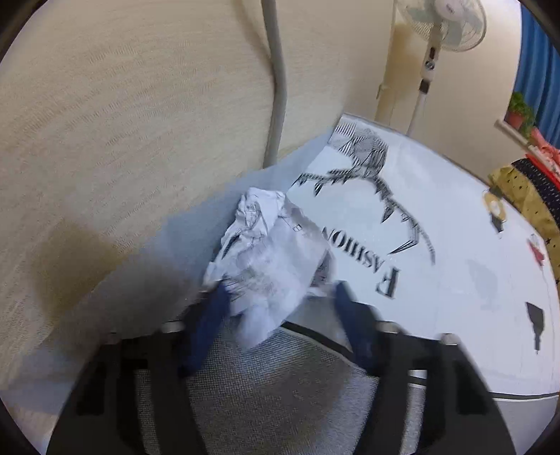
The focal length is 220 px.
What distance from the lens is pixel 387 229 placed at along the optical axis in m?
0.18

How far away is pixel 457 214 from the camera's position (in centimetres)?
20.0

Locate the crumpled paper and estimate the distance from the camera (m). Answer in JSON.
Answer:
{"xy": [270, 246], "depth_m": 0.119}

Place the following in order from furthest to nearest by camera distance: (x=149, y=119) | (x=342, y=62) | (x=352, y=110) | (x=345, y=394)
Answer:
(x=352, y=110) > (x=342, y=62) > (x=345, y=394) > (x=149, y=119)

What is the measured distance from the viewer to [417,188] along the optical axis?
0.736 ft

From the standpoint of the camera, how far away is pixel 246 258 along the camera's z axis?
113 mm

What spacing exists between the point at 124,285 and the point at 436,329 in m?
0.19

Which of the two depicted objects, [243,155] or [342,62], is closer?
[243,155]

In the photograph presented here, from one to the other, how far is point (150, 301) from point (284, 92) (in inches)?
5.99

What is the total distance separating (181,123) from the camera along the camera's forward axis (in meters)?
0.08

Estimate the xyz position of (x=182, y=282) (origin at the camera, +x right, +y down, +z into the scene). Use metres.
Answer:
(-0.053, 0.030, 0.108)

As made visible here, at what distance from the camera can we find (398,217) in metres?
0.19

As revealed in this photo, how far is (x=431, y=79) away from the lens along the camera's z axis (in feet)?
2.13

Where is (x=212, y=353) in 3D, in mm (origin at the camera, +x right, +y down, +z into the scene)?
(-35, 65, 97)

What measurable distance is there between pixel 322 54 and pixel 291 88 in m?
0.07

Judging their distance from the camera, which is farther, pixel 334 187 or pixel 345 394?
pixel 334 187

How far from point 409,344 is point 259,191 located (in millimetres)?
118

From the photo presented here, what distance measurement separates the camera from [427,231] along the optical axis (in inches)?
7.06
